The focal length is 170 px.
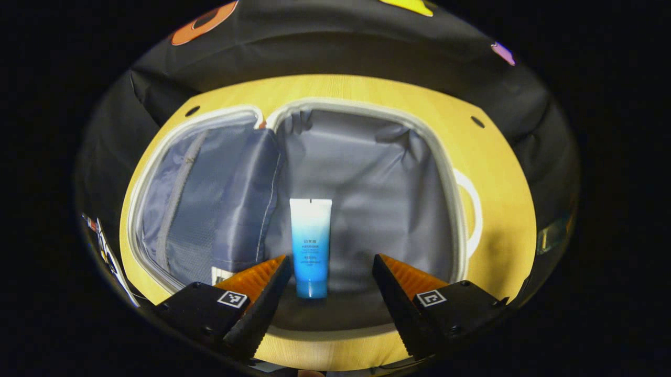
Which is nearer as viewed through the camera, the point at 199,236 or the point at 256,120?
the point at 199,236

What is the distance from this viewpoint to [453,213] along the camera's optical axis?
0.14 meters

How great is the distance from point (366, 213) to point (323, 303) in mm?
123

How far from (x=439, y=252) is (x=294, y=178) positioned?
19.1 cm

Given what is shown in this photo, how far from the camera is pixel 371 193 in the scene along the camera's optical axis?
196 millimetres

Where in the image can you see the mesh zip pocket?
(178, 209)

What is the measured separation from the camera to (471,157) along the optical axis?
9.93 inches

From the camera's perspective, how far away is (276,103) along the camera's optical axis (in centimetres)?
28.1

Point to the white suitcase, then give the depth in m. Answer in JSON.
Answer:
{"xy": [451, 173], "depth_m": 0.148}

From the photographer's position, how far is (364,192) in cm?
19.6

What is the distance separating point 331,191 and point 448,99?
488 millimetres

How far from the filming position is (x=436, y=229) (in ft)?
0.50

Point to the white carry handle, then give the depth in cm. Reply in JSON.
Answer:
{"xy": [472, 209], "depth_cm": 20.7}

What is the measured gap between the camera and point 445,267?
126 millimetres

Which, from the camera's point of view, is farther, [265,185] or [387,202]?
[387,202]

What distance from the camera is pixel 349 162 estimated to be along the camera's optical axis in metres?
0.21

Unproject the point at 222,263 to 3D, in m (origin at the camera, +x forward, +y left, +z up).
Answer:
(0.093, 0.085, -0.063)

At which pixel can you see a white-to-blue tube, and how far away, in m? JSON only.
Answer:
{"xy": [311, 238], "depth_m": 0.140}

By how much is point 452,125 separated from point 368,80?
249mm

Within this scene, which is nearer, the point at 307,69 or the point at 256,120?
the point at 256,120

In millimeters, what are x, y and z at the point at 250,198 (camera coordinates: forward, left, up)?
(126, 70, -7)
